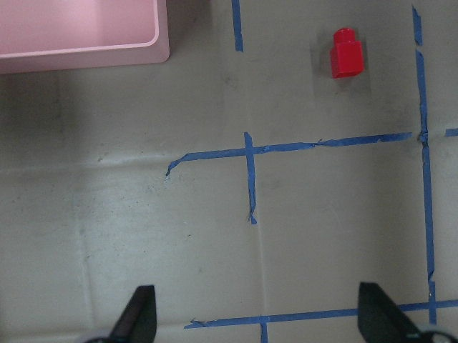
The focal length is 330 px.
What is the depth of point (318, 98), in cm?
45.1
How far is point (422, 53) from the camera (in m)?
0.444
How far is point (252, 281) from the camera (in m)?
0.470
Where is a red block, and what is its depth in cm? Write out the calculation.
Pixel: (347, 53)
Opposite edges: (344, 28), (348, 76)
Apparent size = sqrt((348 - 344)^2 + (76 - 28)^2) = 48 px
True size ≈ 6.0 cm
Depth = focal length * true size / apparent size = 330 * 6.0 / 48 = 41.2 cm
